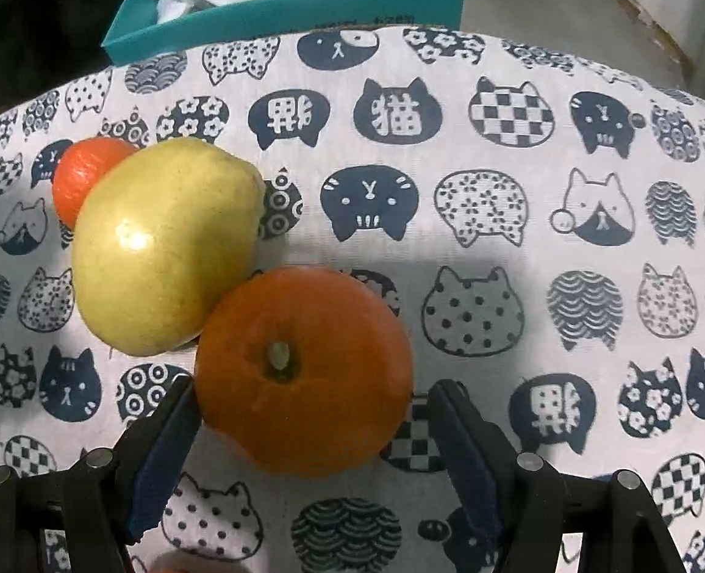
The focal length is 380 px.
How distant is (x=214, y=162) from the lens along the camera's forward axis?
104 mm

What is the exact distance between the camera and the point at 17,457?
11.7 centimetres

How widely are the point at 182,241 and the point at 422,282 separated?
9.1 centimetres

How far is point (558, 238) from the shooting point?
14.8 centimetres

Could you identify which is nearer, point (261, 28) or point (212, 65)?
point (212, 65)

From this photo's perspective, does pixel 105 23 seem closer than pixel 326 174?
No

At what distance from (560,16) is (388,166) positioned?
4.006 ft

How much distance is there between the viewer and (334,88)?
16.1cm

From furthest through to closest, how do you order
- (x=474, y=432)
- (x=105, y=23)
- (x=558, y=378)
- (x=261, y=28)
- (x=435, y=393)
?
1. (x=105, y=23)
2. (x=261, y=28)
3. (x=558, y=378)
4. (x=435, y=393)
5. (x=474, y=432)

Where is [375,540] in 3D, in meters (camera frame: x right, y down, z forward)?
(0.011, 0.092, 0.114)

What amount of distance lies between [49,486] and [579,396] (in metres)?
0.175

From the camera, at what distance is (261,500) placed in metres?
0.121

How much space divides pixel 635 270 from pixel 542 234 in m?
0.053

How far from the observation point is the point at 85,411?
0.131m

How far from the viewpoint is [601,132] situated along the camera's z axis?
14.4cm

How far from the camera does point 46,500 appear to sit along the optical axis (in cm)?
5.1

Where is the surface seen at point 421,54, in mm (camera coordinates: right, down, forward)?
(36, -112, 155)

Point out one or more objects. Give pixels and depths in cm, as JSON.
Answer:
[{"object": "cloth", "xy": [602, 235], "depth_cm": 14.6}, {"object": "pear", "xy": [166, 245], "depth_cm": 9.5}]
